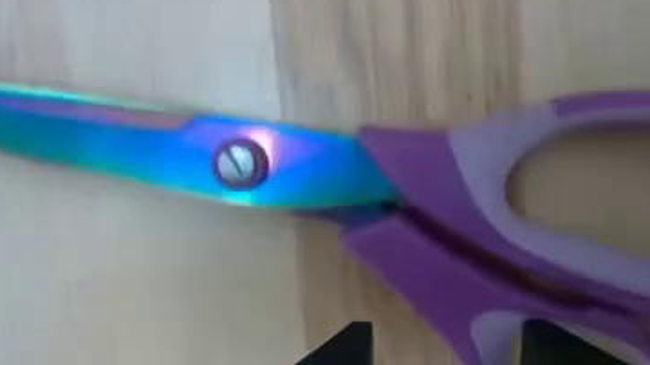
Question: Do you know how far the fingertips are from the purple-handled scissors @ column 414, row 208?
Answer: 0.028 metres

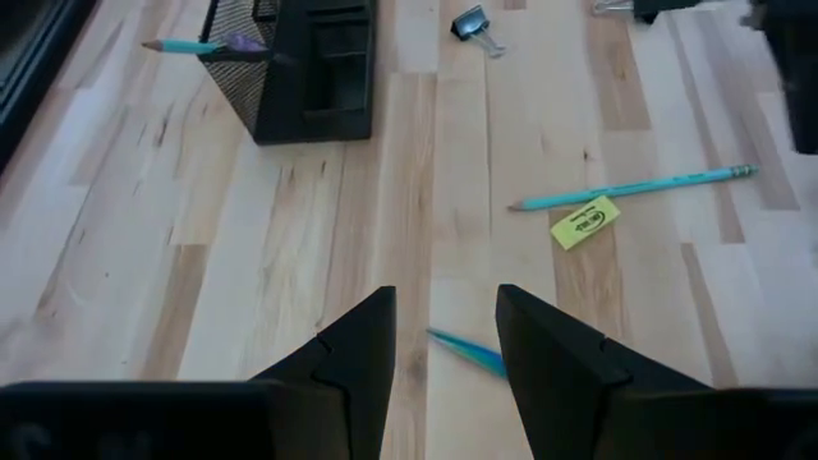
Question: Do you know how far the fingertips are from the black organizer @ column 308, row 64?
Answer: 0.305 metres

